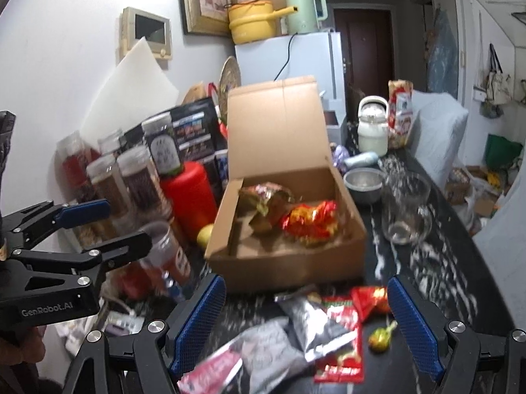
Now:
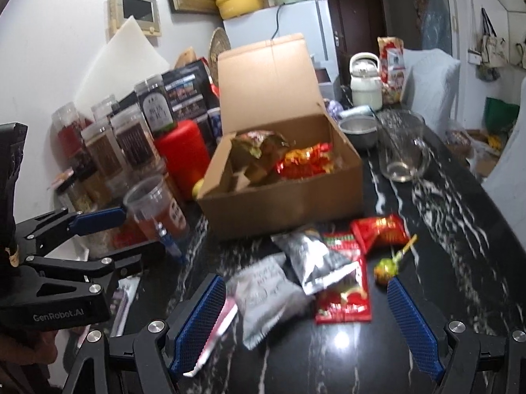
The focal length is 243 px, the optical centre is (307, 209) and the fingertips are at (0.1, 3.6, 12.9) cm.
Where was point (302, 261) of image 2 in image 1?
[305, 329]
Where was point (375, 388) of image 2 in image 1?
out of view
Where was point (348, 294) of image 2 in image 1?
[344, 359]
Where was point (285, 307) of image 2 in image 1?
[287, 370]
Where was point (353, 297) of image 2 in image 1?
[348, 361]
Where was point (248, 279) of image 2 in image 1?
[254, 341]
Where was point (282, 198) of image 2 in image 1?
[287, 264]
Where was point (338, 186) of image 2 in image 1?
[341, 256]
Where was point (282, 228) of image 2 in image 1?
[285, 288]
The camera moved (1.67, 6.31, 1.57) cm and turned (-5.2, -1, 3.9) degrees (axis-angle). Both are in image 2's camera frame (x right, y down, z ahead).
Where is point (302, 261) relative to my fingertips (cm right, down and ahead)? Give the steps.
Match in image 1: (305, 329)
Lens distortion: too large to triangulate
Estimated depth ~ 26.7 cm
Right of the camera ~ -0.5 cm
Down from the camera ~ 5.9 cm
Offset = (right, down, depth) - fingertips = (-0.5, 5.9, 26.7) - (0.1, 3.6, 12.9) = (-0.6, 2.3, 13.8) cm
If I closed now, would that point be between the fingertips? no
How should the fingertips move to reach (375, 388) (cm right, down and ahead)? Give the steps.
Match in image 1: out of view, so can't triangulate
Estimated depth ~ 17.8 cm
Right of the camera ~ 6.5 cm
Down from the camera ~ 17.2 cm
Offset = (right, down, depth) - fingertips = (6.5, 17.2, 17.8) - (0.1, 3.6, 12.9) = (6.4, 13.6, 4.9) cm
If I closed now, would that point be between the fingertips? no
